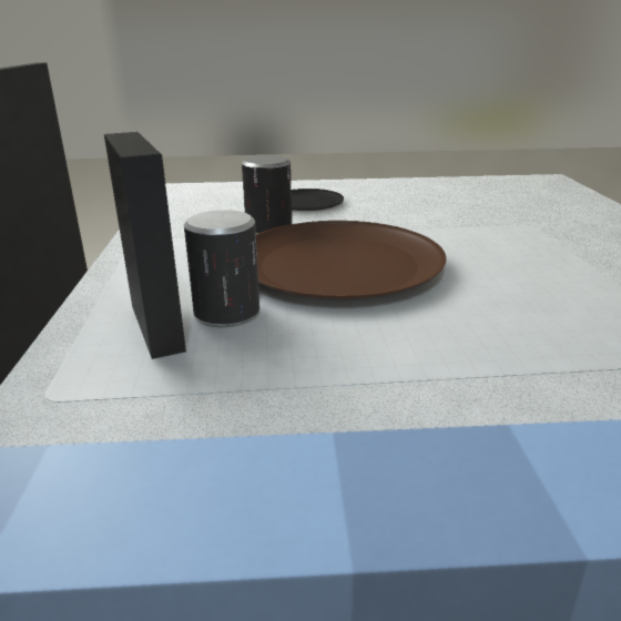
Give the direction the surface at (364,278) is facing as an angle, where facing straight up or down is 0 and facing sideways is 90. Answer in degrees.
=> Around 0°.
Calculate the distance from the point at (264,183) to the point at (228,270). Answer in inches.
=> Around 11.7 inches.
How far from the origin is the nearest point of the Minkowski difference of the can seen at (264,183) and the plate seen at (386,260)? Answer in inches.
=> Around 0.7 inches.
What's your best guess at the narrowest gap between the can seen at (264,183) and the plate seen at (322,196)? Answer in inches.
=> Around 2.2 inches.
